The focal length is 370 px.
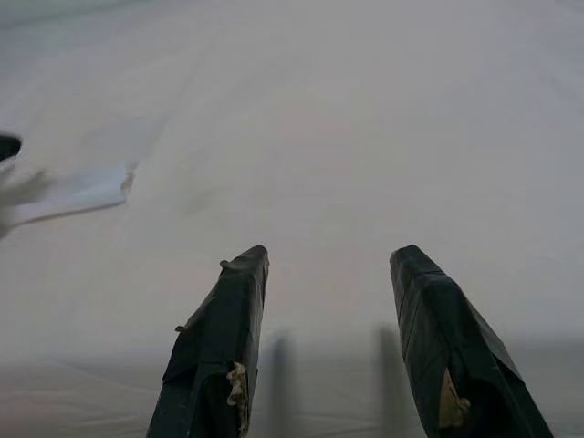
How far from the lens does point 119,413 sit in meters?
0.183

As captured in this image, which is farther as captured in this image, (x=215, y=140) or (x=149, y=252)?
(x=215, y=140)

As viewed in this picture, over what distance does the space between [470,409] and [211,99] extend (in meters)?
0.356

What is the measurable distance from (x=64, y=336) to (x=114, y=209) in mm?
94

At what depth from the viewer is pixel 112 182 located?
282mm

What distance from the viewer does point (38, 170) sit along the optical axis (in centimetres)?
32.4

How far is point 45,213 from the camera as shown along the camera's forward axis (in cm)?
27.1

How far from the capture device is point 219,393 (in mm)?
65

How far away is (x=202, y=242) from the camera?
8.46 inches

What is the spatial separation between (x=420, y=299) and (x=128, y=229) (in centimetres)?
20.7

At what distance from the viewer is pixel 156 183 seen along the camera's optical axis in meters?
0.269

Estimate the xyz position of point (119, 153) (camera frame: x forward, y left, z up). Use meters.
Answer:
(0.316, 0.148, 0.051)

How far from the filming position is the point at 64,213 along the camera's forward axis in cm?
26.5

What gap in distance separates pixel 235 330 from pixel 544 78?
0.308m

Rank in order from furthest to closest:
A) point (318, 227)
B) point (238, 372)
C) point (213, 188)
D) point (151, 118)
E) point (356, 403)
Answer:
point (151, 118), point (213, 188), point (318, 227), point (356, 403), point (238, 372)

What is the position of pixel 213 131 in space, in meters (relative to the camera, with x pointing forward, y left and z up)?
(0.312, 0.066, 0.069)

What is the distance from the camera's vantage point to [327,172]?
0.239 m

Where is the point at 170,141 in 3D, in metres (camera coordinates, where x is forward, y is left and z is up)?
(0.314, 0.103, 0.061)

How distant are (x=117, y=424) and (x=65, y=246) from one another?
11.6 centimetres

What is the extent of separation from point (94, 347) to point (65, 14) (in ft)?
3.215

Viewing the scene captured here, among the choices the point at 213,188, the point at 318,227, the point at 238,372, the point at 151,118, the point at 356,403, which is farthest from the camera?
the point at 151,118

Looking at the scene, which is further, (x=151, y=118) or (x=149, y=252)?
(x=151, y=118)

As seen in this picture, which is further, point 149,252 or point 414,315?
point 149,252
